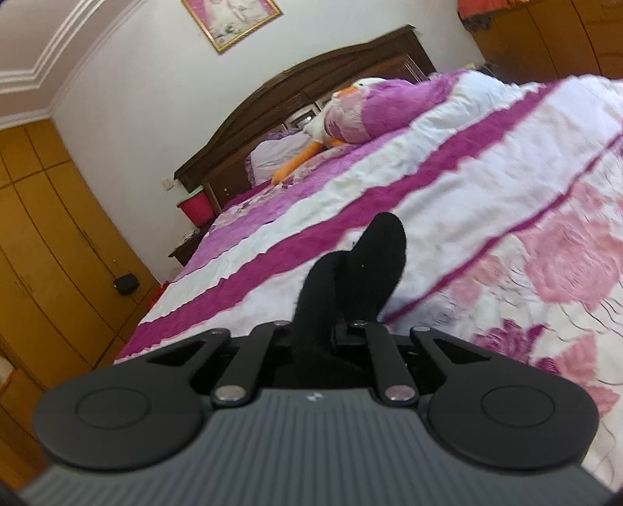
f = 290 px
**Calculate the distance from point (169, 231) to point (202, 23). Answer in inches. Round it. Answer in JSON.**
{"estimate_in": 71}

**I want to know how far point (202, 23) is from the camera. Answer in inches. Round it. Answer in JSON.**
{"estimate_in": 65}

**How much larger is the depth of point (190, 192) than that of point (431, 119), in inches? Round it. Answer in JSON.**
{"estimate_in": 54}

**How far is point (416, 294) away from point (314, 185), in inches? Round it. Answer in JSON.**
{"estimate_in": 27}

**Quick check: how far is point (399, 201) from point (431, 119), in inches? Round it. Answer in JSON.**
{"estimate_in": 14}

